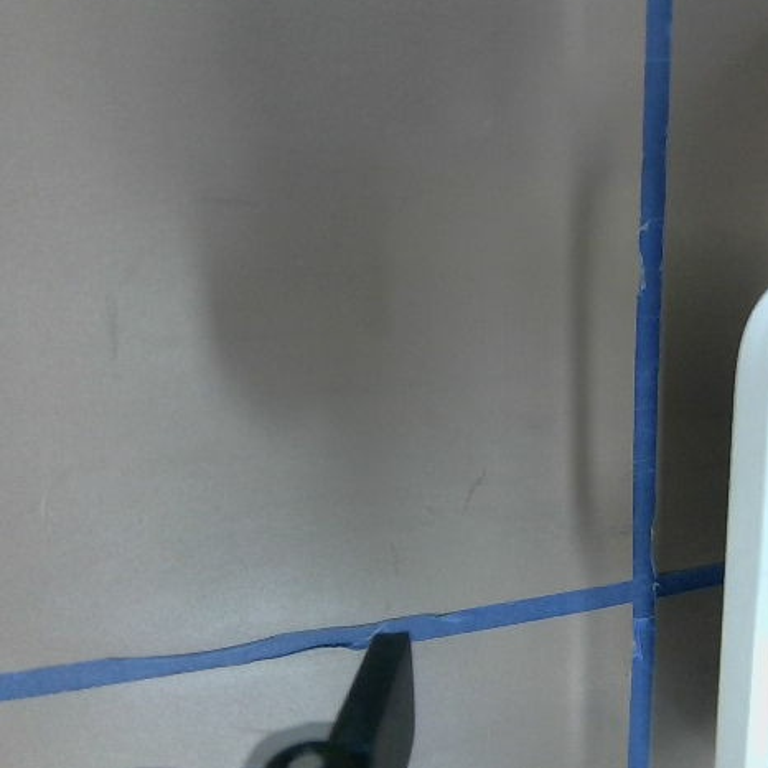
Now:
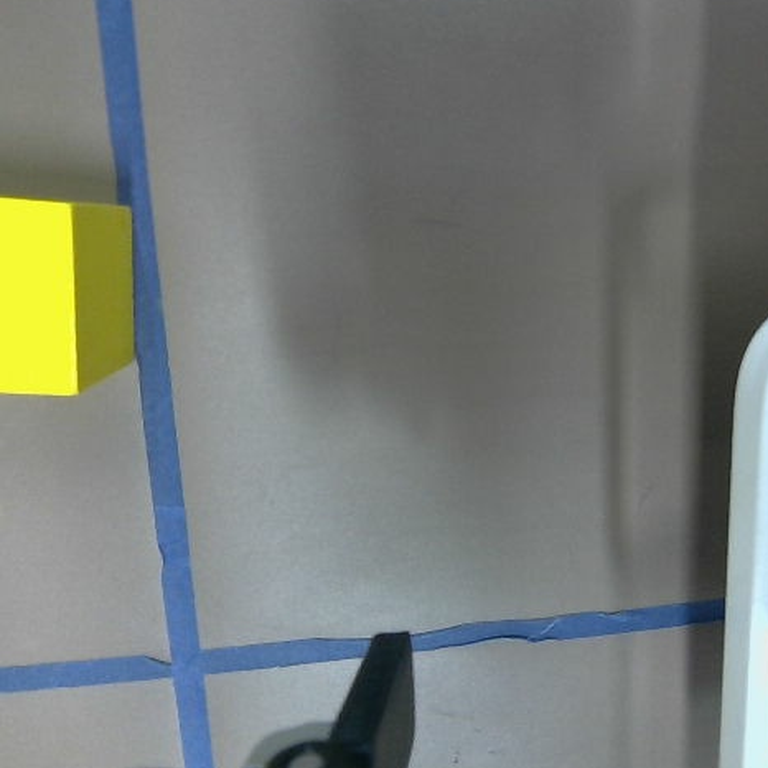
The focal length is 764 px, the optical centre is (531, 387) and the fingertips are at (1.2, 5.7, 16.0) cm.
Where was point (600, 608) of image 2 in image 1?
[430, 610]
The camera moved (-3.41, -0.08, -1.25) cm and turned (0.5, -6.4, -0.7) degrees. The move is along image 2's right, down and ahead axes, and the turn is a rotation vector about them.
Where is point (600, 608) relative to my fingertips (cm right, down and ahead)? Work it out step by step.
Match in image 1: (430, 610)
Lens distortion: small
Corrected for the turn = (430, 610) rotated by (-0.5, 6.4, 0.7) degrees = (513, 615)
Parallax in x = 513 - 600 = -87 px
Pixels from centre = 513 - 531 = -18 px
Depth = (focal length * move right - pixels from centre * move ahead) / parallax = (764 * (-3.41) - (-18) * (-1.25)) / (-87) = (-2605.24 - 22.5) / (-87) = -2627.74 / (-87) = 30.2 cm
Right of the camera = (x - centre x) * depth / focal length = (600 - 531) * 30.2 / 764 = 2.7 cm
Down from the camera = (y - centre y) * depth / focal length = (608 - 387) * 30.2 / 764 = 8.7 cm
Offset = (right, down, depth) - fingertips = (2.7, 8.7, 30.2) - (1.2, 5.7, 16.0) = (1.5, 3.0, 14.2) cm
Between the fingers? no
